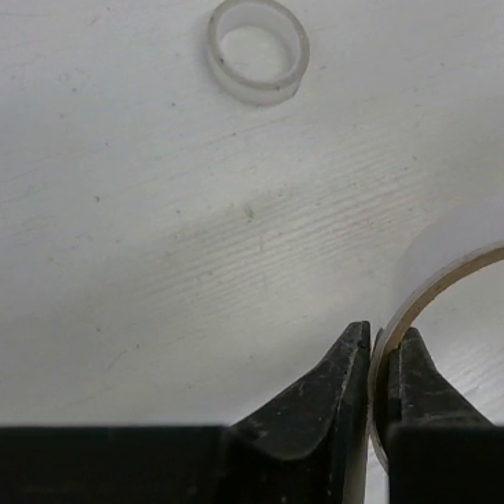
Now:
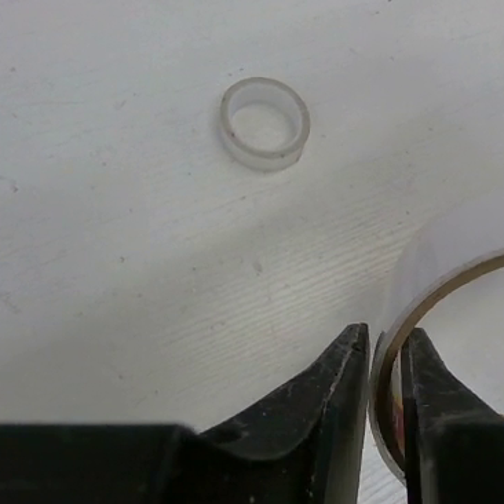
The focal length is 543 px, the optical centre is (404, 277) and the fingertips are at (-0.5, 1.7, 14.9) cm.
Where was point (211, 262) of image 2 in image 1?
[197, 205]
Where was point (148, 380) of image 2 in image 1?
[128, 333]
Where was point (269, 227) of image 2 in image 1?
[262, 169]
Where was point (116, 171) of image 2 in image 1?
[89, 98]
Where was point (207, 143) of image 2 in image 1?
[192, 70]
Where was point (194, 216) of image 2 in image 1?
[179, 153]
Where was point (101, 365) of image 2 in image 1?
[76, 316]
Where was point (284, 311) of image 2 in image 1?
[277, 262]
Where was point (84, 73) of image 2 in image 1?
out of view
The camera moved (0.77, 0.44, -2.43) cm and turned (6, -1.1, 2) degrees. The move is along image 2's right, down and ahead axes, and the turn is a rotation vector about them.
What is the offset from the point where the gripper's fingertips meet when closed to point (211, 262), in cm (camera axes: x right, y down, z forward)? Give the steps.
In image 1: (197, 205)
Lens distortion: small
Without the rotation = (197, 205) rotated by (-6, 1.1, -2) degrees = (209, 270)
Disparity in y = 270 - 262 = 8 px, too small to triangulate
Estimated depth ~ 29.6 cm
Right of the camera = (x - centre x) * depth / focal length = (211 - 404) * 29.6 / 543 = -10.5 cm
Down from the camera = (y - centre y) * depth / focal length = (262 - 277) * 29.6 / 543 = -0.8 cm
Offset = (right, down, depth) - fingertips = (-10.5, -0.8, 29.6) - (-0.5, 1.7, 14.9) = (-10.0, -2.5, 14.7) cm
Between the fingers? no
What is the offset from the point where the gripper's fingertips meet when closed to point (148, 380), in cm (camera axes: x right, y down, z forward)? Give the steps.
In image 1: (128, 333)
Lens distortion: small
Without the rotation = (128, 333) rotated by (-6, 1.1, -2) degrees = (139, 400)
Disparity in y = 400 - 380 = 20 px
Pixels from centre = 400 - 277 = 123 px
Depth = (focal length * move down - pixels from centre * move ahead) / disparity = (543 * 0.44 - 123 * (-2.43)) / 20 = (238.92 - (-298.89)) / 20 = 537.81 / 20 = 26.9 cm
Right of the camera ~ -12.8 cm
Down from the camera ~ 5.2 cm
Offset = (right, down, depth) - fingertips = (-12.8, 5.2, 26.9) - (-0.5, 1.7, 14.9) = (-12.3, 3.5, 12.0) cm
Between the fingers? no
